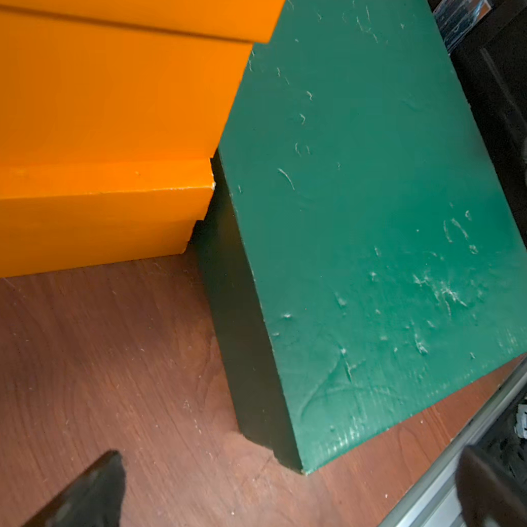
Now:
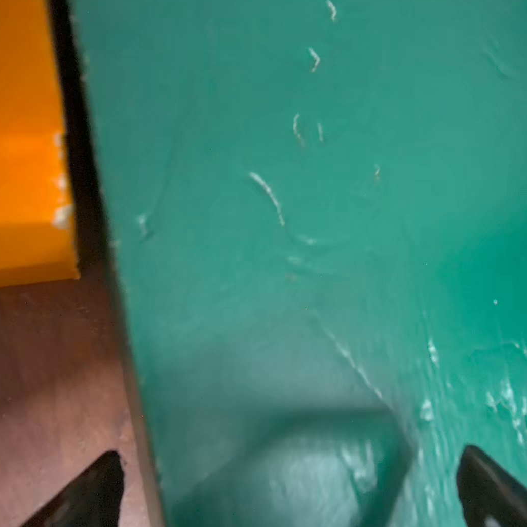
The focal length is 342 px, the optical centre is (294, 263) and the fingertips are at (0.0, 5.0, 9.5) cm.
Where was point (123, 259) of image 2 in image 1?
[234, 200]
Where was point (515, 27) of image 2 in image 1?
[427, 81]
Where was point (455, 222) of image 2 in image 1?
[392, 190]
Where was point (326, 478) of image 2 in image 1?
[318, 295]
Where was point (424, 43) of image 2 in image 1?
[366, 100]
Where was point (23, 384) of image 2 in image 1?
[158, 311]
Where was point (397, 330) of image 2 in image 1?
[356, 239]
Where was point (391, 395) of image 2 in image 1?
[354, 267]
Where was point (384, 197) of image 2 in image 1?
[344, 177]
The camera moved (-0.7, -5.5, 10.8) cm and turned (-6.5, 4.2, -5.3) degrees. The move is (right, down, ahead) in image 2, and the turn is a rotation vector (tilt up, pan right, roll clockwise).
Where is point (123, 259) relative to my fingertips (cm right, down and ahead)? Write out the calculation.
In image 1: (234, 200)
Lens distortion: small, but non-square pixels can throw off triangulation
Depth: about 7.8 cm
Right of the camera = (x - centre x) * depth / focal length = (123 - 294) * 7.8 / 342 = -3.9 cm
Down from the camera = (y - centre y) * depth / focal length = (259 - 263) * 7.8 / 342 = -0.1 cm
Offset = (right, down, depth) - fingertips = (-3.9, -0.1, 7.8) - (0.0, 5.0, 9.5) = (-3.9, -5.1, -1.7) cm
Between the fingers? no
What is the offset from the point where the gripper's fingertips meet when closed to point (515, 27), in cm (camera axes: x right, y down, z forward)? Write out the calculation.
In image 1: (427, 81)
Lens distortion: small
Without the rotation = (427, 81) rotated by (6.5, -4.2, 5.3) degrees = (425, 47)
Shift in x = 425 - 515 = -90 px
Pixels from centre = 425 - 294 = 131 px
Depth = (focal length * move right - pixels from centre * move ahead) / shift = (342 * (-0.7) - 131 * 10.8) / (-90) = (-239.4 - 1414.8) / (-90) = -1654.2 / (-90) = 18.4 cm
Right of the camera: about 12.0 cm
Down from the camera: about -12.0 cm
Offset = (right, down, depth) - fingertips = (12.0, -12.0, 18.4) - (0.0, 5.0, 9.5) = (12.0, -17.0, 8.9) cm
Between the fingers? no
